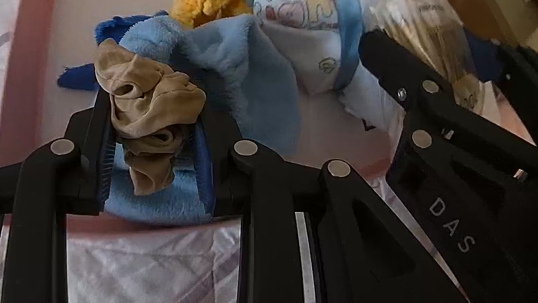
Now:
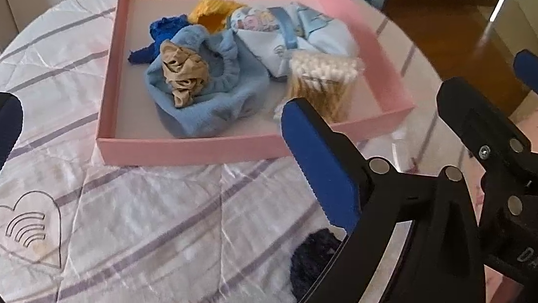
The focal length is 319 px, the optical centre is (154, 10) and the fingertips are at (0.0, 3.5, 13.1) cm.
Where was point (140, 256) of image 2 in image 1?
out of view
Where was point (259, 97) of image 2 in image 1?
[294, 140]
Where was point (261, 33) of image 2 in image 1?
[304, 33]
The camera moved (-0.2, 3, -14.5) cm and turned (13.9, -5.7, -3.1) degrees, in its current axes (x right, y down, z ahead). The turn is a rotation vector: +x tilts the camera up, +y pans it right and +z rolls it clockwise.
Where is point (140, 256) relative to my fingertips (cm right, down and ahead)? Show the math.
Same point in image 1: out of view, so can't triangulate
Depth: about 22.2 cm
Right of the camera: about -1.3 cm
Down from the camera: about 22.1 cm
From the fingertips = (right, down, depth) - fingertips = (-1.3, 22.1, 22.2) - (0.0, 3.5, 13.1) = (-1.3, 18.6, 9.1) cm
Would the fingertips close on that exact spot? no
